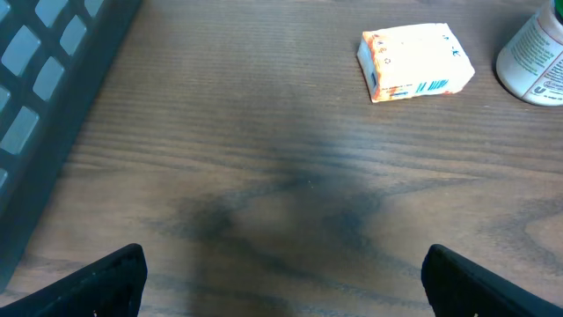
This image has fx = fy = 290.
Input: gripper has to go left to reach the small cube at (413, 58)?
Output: no
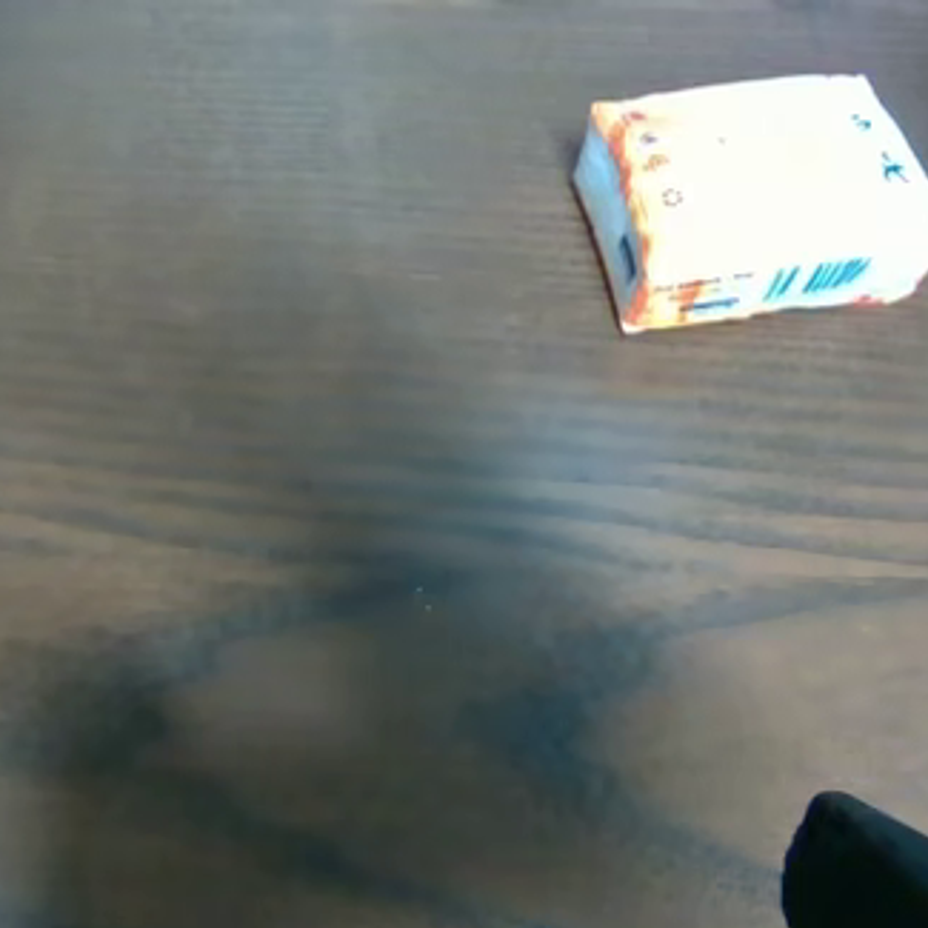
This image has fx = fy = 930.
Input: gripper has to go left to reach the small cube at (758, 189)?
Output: no
